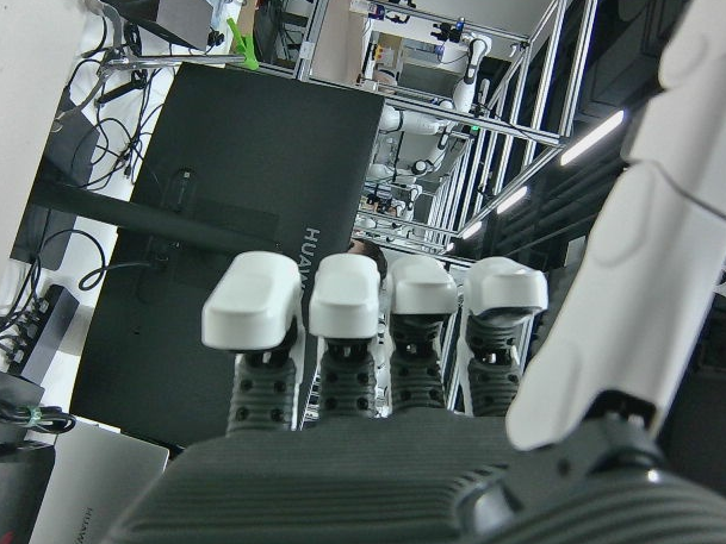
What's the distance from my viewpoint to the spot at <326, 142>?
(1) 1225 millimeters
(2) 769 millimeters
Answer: (2)
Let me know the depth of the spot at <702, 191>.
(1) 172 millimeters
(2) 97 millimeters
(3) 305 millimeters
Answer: (2)
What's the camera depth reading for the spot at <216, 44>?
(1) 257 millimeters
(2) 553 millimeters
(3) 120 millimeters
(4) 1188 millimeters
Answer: (4)
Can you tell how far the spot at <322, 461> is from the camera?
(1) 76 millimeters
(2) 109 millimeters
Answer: (2)
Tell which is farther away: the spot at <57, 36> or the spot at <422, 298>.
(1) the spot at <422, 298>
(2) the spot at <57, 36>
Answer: (2)
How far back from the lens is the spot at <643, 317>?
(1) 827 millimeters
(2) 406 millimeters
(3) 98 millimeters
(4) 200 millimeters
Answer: (3)
